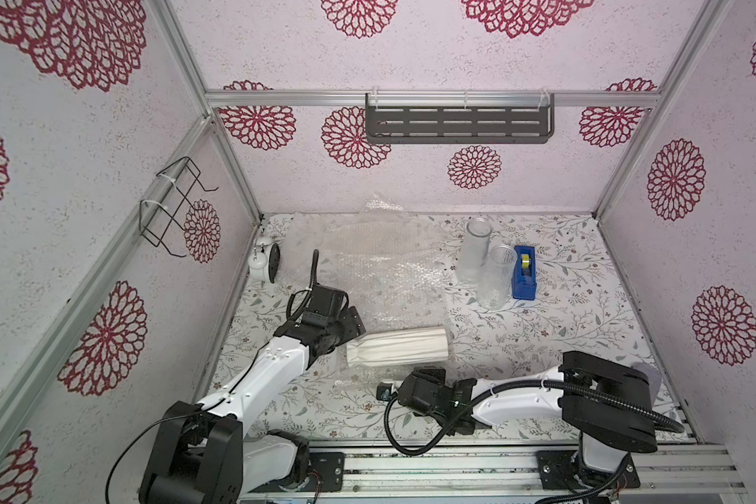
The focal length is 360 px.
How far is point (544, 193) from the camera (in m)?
1.226
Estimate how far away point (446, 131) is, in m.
0.951
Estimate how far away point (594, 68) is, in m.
0.905
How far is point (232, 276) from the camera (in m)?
1.136
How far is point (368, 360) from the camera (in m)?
0.864
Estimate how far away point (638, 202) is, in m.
1.082
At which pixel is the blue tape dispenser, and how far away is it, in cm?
(524, 284), 98.1 cm
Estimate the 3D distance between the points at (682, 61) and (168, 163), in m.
1.227
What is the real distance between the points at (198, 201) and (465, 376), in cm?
82.5
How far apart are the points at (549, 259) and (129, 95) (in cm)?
112.2
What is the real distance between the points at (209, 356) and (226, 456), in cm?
65.5
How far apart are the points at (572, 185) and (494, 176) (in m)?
0.267
